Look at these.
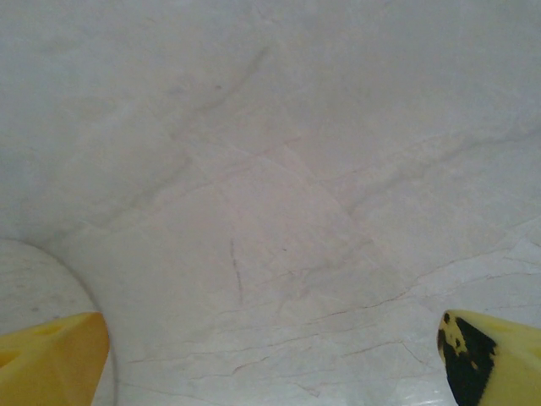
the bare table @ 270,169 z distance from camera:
22.8 cm.
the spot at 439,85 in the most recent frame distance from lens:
20.9 cm.
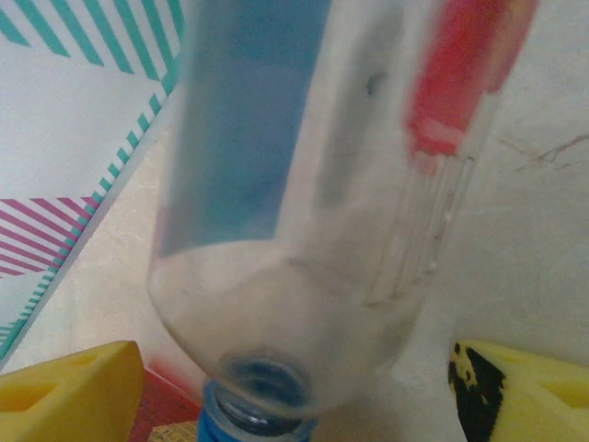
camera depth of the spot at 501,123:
8.3 cm.
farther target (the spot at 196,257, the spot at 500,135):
The spot at 196,257.
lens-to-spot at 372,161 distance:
10.1 cm.
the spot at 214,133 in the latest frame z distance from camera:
12.6 cm.
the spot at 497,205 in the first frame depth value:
19.8 cm.
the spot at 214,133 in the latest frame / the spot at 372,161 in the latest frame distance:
5.7 cm.
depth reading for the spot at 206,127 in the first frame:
24.1 cm.
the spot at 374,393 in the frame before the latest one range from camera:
20.6 cm.
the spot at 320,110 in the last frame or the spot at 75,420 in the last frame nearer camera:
The spot at 75,420 in the last frame.
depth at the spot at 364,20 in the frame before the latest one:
22.1 cm.
